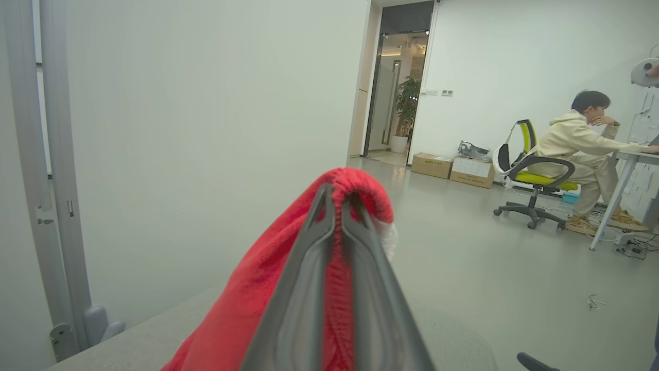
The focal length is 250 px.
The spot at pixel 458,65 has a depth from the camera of 3.29m.
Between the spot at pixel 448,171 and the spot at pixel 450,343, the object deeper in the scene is the spot at pixel 448,171.
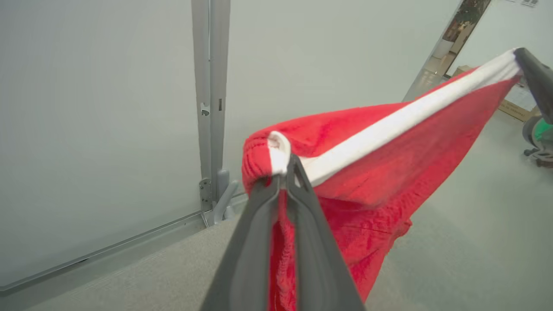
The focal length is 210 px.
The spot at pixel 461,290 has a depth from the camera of 0.40m.
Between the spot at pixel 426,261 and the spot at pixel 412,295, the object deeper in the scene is the spot at pixel 426,261.
